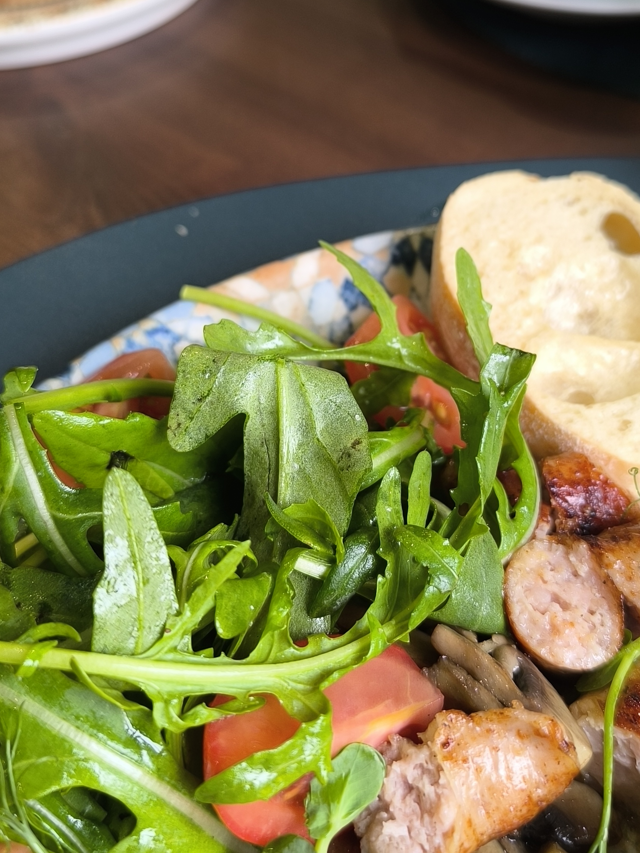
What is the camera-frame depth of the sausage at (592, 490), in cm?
19.5
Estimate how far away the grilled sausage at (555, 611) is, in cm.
17.9
